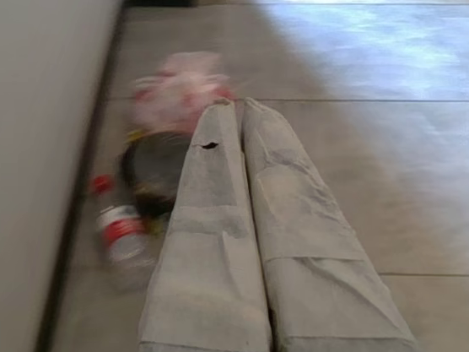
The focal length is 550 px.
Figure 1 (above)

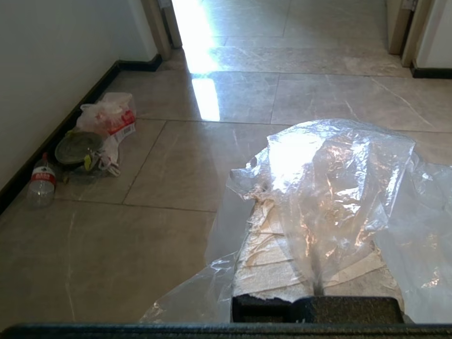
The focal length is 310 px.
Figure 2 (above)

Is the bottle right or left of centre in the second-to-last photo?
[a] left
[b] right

a

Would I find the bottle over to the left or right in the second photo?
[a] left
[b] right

a

